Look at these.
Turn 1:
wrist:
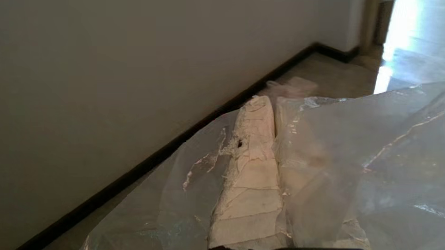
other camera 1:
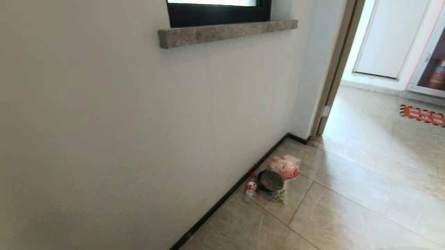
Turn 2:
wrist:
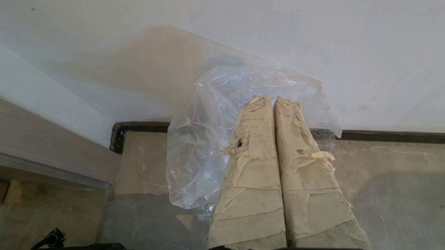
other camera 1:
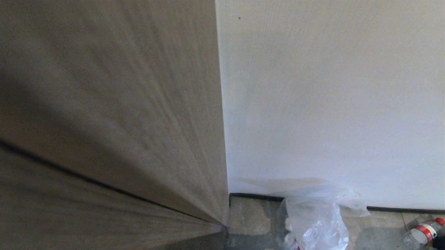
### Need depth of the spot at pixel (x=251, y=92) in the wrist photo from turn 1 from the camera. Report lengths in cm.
124

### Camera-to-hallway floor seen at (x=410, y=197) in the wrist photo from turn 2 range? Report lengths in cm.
61

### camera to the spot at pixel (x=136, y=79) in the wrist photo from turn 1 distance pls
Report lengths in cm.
88

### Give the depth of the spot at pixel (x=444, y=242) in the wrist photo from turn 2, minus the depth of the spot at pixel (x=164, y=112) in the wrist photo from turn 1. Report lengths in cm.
-45

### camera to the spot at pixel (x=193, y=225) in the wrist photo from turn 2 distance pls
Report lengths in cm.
67

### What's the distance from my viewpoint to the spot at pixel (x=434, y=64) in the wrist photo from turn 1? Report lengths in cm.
121

